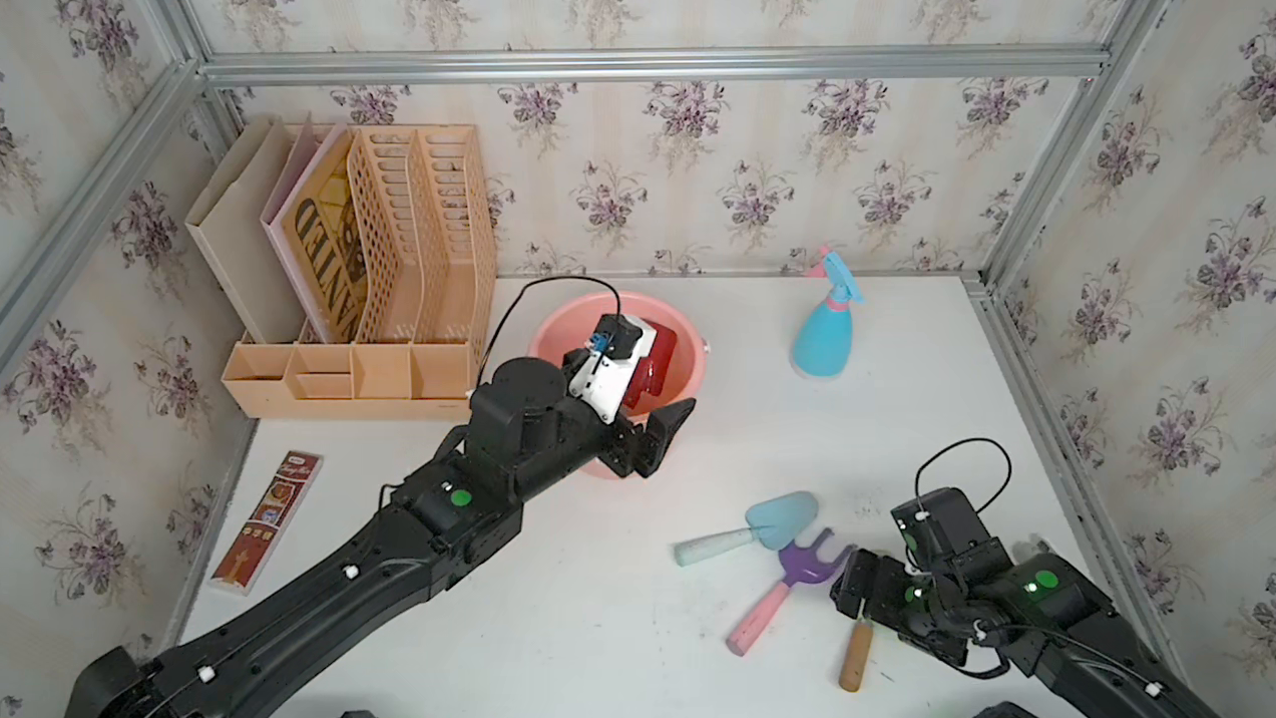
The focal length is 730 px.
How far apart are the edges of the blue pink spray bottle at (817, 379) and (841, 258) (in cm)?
20.5
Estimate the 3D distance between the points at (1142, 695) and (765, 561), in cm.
46.3
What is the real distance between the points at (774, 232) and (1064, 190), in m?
0.433
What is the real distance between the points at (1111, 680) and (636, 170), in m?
0.864
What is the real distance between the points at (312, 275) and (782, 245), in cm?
73.0
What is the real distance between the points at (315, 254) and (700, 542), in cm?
61.9
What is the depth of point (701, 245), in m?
1.233
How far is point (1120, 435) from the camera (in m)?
1.009
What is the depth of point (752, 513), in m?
0.958
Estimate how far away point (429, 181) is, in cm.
110.2
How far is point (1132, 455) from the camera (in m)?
0.977
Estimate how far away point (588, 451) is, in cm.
63.5
